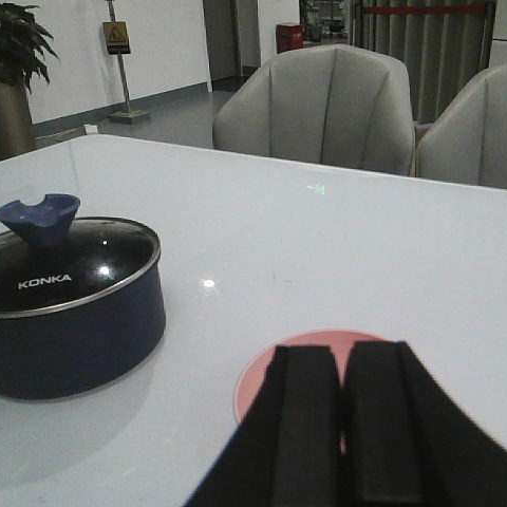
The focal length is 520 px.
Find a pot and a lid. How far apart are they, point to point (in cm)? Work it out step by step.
Pot: pixel (80, 316), depth ≈ 39.2 cm
Lid: pixel (61, 271), depth ≈ 40.7 cm
Difference in the image plane ≈ 3.9 cm
Depth difference = 40.7 - 39.2 = 1.5 cm
Distance = sqrt(difference in the image plane^2 + depth difference^2) = sqrt(3.9^2 + 1.5^2) = 4.2 cm
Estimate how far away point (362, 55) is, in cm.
119.7
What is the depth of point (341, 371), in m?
0.417
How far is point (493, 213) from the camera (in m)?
0.760
